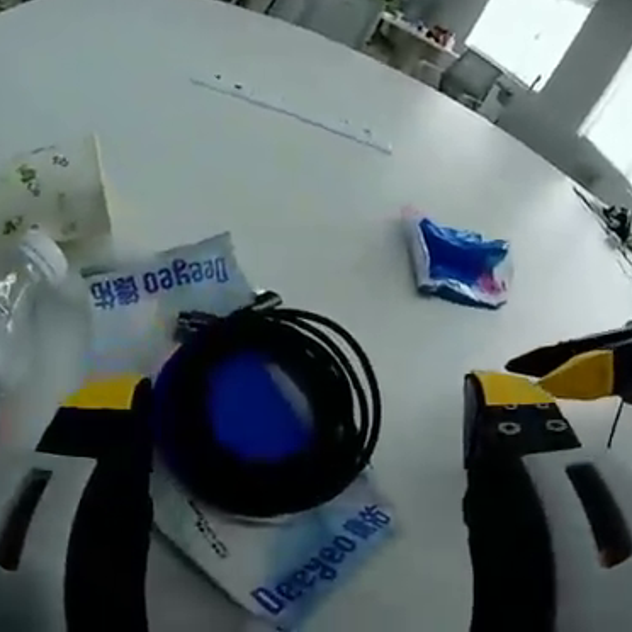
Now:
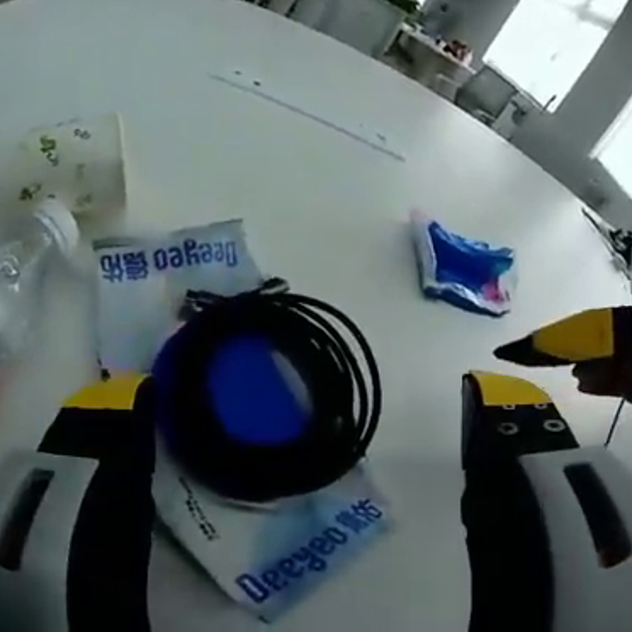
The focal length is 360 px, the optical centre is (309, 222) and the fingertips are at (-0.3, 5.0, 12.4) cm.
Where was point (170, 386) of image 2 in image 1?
[169, 409]
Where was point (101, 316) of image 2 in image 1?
[95, 344]
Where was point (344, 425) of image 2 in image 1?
[345, 433]
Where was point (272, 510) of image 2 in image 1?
[281, 524]
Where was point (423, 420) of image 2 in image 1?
[425, 421]
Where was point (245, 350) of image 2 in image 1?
[242, 367]
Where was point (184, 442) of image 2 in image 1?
[187, 464]
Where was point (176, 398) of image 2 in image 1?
[176, 420]
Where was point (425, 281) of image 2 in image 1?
[419, 279]
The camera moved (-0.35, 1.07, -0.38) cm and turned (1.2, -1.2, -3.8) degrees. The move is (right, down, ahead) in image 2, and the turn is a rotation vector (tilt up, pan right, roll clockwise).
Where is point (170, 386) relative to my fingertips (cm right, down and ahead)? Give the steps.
Match in image 1: (169, 409)
Lens distortion: too large to triangulate
Depth ≈ 14.9 cm
Right of the camera ≈ -6.6 cm
Down from the camera ≈ 7.8 cm
From the fingertips = (right, down, depth) - fingertips = (-6.6, 7.8, 14.9) - (-0.3, 5.0, 12.4) = (-6.3, 2.8, 2.5) cm
Between the fingers? no
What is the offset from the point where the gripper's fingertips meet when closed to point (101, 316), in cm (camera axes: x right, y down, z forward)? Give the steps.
Match in image 1: (95, 344)
Lens distortion: too large to triangulate
Depth ≈ 16.6 cm
Right of the camera ≈ -11.3 cm
Down from the camera ≈ 5.1 cm
From the fingertips = (right, down, depth) - fingertips = (-11.3, 5.1, 16.6) - (-0.3, 5.0, 12.4) = (-11.0, 0.1, 4.2) cm
Between the fingers? no
